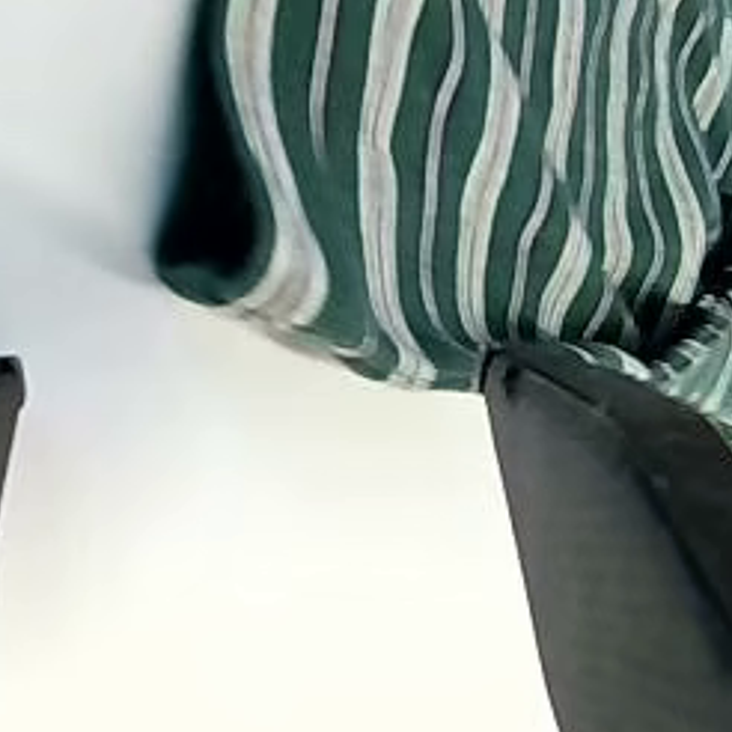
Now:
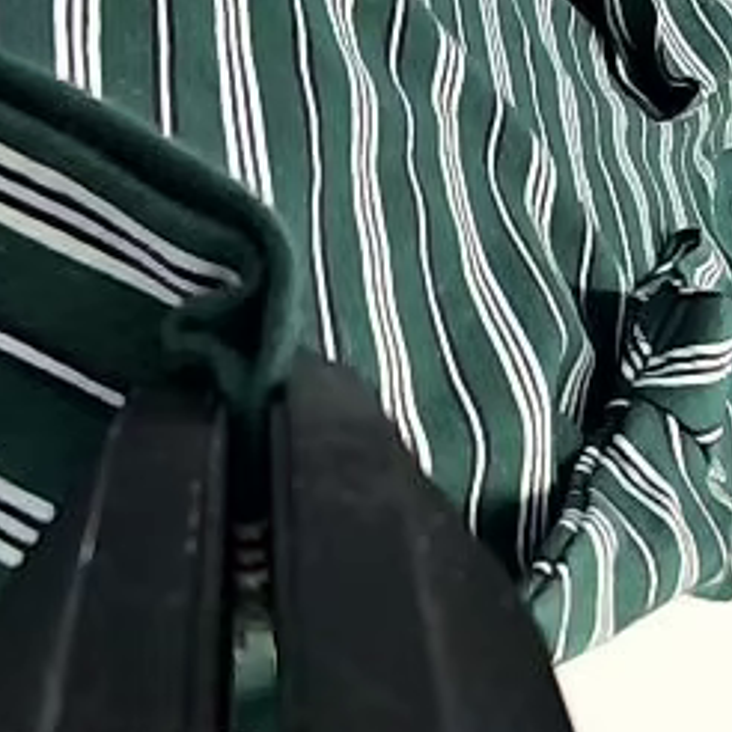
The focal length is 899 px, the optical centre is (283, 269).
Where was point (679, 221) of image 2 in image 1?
out of view
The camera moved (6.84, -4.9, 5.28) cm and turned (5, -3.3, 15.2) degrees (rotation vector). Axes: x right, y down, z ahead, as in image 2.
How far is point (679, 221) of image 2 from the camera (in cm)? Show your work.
Same point in image 1: out of view, so can't triangulate
Estimated depth ≈ 32.8 cm
